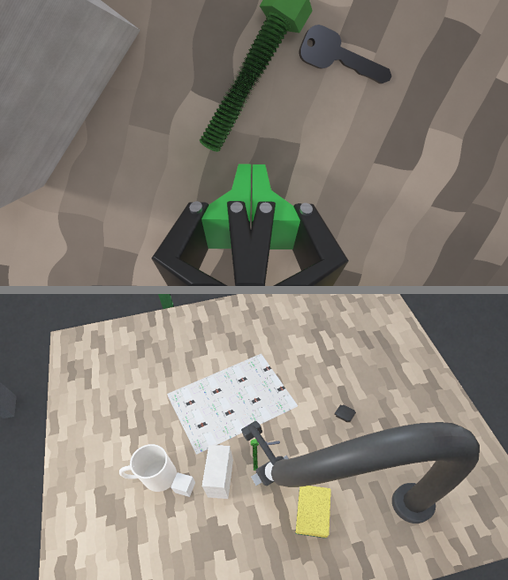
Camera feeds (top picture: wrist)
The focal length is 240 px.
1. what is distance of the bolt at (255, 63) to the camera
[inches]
4.2 in.
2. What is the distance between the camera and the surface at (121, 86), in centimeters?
About 11.9 cm from the camera.
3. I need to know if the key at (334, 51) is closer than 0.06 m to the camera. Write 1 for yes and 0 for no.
0
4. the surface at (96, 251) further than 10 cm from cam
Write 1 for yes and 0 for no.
1
